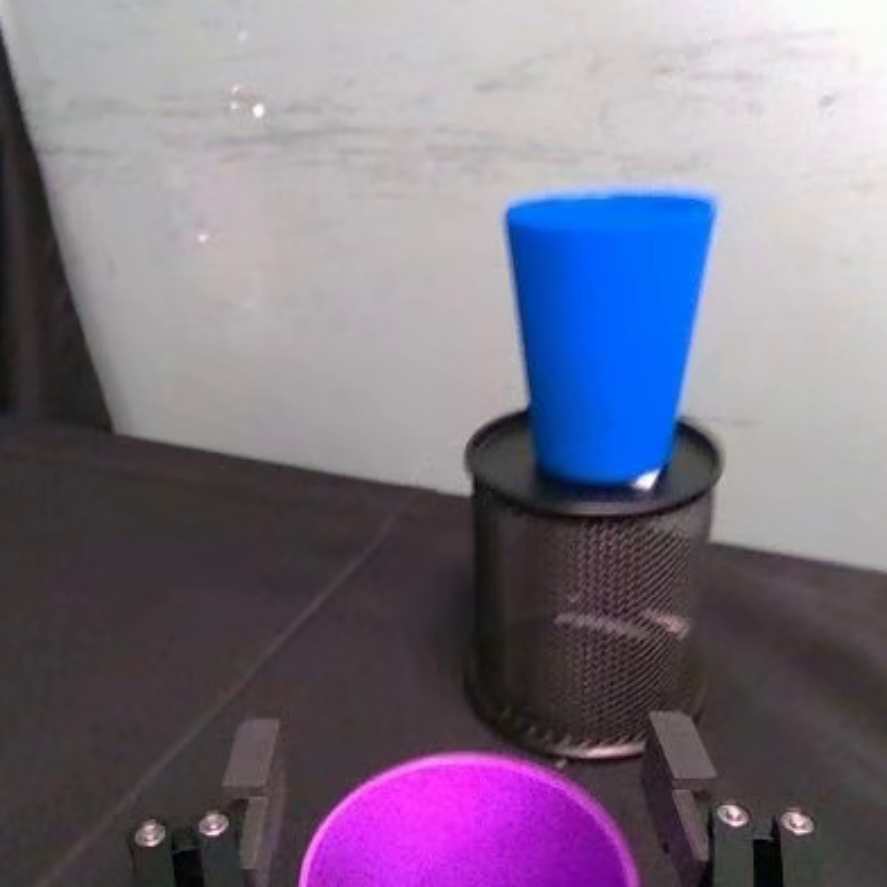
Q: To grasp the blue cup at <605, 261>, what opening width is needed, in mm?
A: 49 mm
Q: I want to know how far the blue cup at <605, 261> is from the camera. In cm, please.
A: 25 cm
